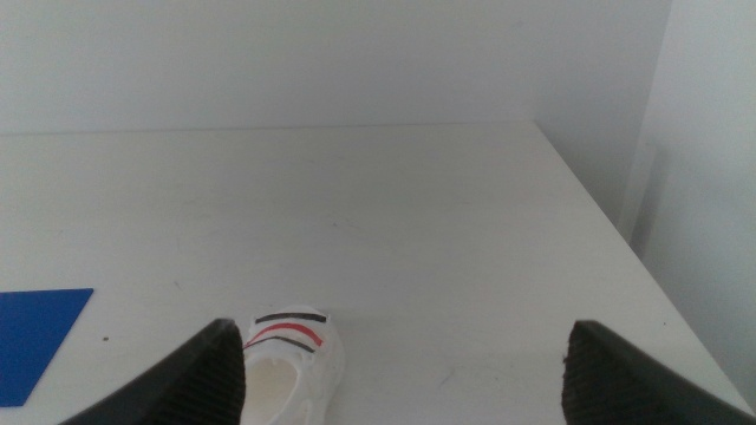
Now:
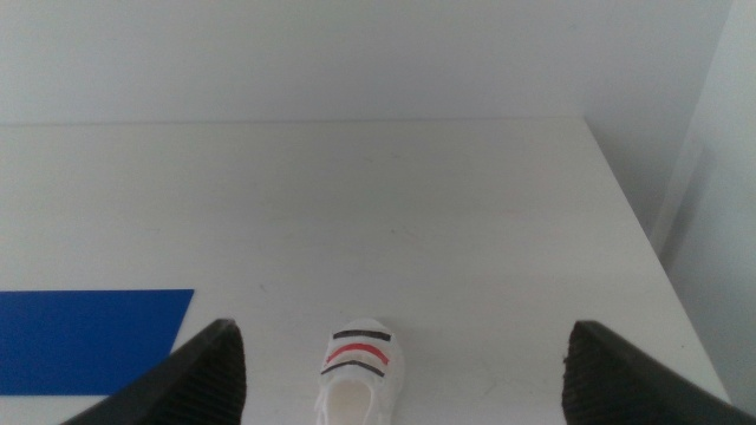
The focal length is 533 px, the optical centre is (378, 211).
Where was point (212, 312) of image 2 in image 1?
[114, 310]
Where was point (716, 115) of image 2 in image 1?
[668, 111]
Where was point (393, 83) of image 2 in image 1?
[337, 85]
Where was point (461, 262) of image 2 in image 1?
[411, 250]
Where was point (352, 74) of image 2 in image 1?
[292, 76]
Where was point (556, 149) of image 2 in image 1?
[510, 147]
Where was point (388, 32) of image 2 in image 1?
[328, 29]
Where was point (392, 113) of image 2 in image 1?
[337, 119]
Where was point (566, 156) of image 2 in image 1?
[520, 152]
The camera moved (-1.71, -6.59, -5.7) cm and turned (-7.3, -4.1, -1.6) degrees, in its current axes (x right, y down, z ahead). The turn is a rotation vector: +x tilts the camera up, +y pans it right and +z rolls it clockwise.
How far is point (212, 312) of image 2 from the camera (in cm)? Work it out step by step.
Match in image 1: (114, 310)
Lens distortion: small
Corrected for the turn = (114, 310) rotated by (7.3, 4.1, 1.6) degrees = (162, 232)
Parallax in y = 232 - 312 = -80 px
Pixels from centre = 232 - 211 = 21 px
Depth = (focal length * move down - pixels from centre * move ahead) / parallax = (533 * (-6.59) - 21 * (-5.7)) / (-80) = (-3512.47 - (-119.7)) / (-80) = -3392.77 / (-80) = 42.4 cm
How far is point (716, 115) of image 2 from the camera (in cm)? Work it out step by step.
Match in image 1: (668, 111)
Lens distortion: small
Corrected for the turn = (668, 111) rotated by (7.3, 4.1, 1.6) degrees = (734, 42)
Parallax in y = 42 - 115 = -73 px
Pixels from centre = 42 - 211 = -169 px
Depth = (focal length * move down - pixels from centre * move ahead) / parallax = (533 * (-6.59) - (-169) * (-5.7)) / (-73) = (-3512.47 - 963.3) / (-73) = -4475.77 / (-73) = 61.3 cm
